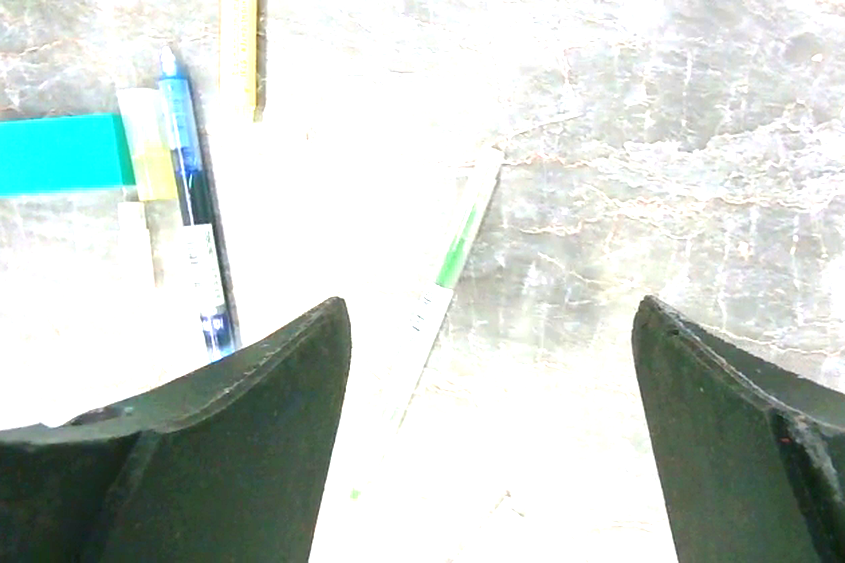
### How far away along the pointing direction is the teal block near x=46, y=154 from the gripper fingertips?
0.066 meters.

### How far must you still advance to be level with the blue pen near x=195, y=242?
0.049 meters.

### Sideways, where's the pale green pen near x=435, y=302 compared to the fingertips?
Left by 0.021 meters.

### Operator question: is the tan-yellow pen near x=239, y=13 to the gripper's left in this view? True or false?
True.

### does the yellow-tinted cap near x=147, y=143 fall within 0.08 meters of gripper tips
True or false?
False.

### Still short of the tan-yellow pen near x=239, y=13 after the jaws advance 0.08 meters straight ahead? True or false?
True.

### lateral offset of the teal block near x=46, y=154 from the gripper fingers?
Left by 0.153 meters.

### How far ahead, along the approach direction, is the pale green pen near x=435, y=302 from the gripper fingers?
0.037 meters.

